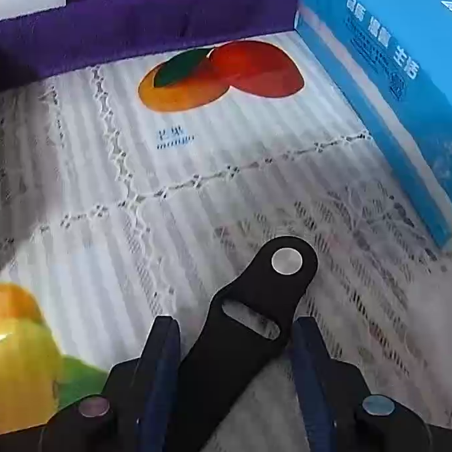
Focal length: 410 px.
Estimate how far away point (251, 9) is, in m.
0.204
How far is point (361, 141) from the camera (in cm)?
17.8
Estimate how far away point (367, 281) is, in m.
0.140
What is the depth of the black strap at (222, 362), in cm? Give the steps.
True size: about 2.2 cm
Endpoints: (191, 346), (254, 378)
Apparent size = sqrt((254 - 191)^2 + (378 - 346)^2) = 71 px
Depth = focal length * true size / apparent size = 410 * 2.2 / 71 = 12.7 cm
